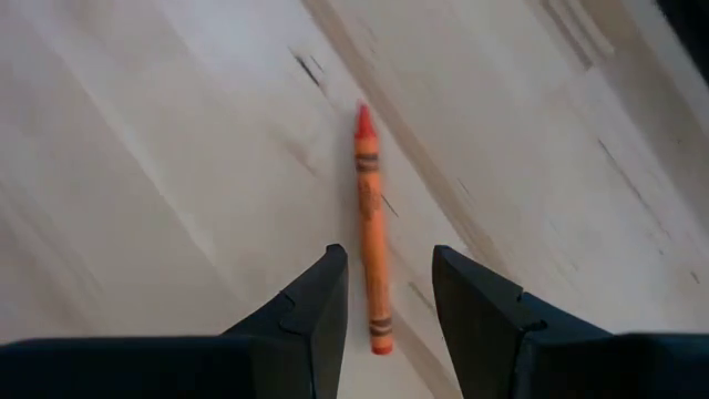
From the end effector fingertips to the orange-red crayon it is 0.021 meters.
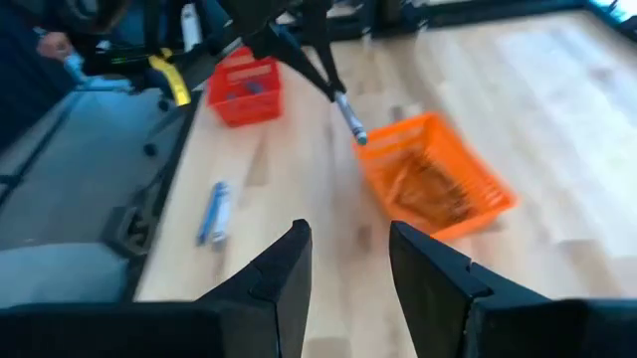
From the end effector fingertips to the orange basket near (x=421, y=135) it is 0.328 meters.
